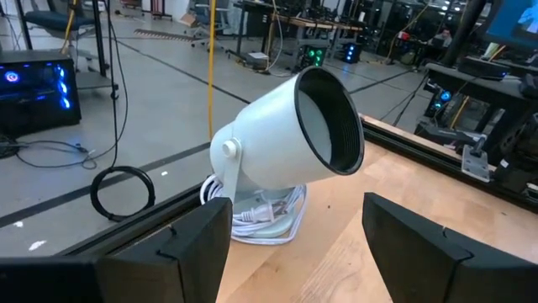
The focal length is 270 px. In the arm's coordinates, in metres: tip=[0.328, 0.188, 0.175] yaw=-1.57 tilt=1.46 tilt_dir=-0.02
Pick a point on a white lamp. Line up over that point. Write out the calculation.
White lamp: pixel (286, 151)
Where the gripper would land: below the image
Gap right in the image ≈ 0.010 m
Gap up in the image ≈ 0.127 m
Image right, in the arm's axes = (cos(yaw), sin(yaw)) = (cos(-1.57), sin(-1.57)) = (0.001, -1.000)
Image up, in the arm's axes = (-sin(yaw), cos(yaw)) = (1.000, 0.001)
Move = gap right × image right + gap up × image up = 0.010 × (0.001, -1.000) + 0.127 × (1.000, 0.001) = (0.127, -0.010) m
New position = tip + move = (0.328, 0.188) + (0.127, -0.010) = (0.455, 0.178) m
Length of the move = √(0.127² + (-0.010)²) = 0.127 m
Lined up before the move (within 0.02 m)? 0.127 ≥ 0.02, so no
